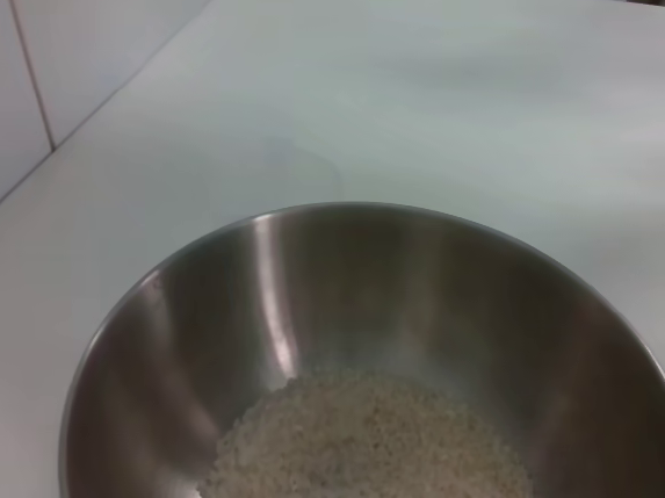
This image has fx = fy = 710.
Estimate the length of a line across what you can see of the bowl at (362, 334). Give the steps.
Real size: about 22.7 cm
Edge pixels: (88, 350), (647, 350)
Apparent size = 647 - 88 = 559 px
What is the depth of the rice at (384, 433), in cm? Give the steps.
Real size: about 12.9 cm
Edge pixels: (228, 433), (497, 433)
Apparent size = 497 - 228 = 269 px
Depth = focal length * real size / apparent size = 710 * 12.9 / 269 = 34.0 cm
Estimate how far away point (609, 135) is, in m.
0.537
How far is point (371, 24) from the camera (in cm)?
68.6
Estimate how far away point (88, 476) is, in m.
0.271
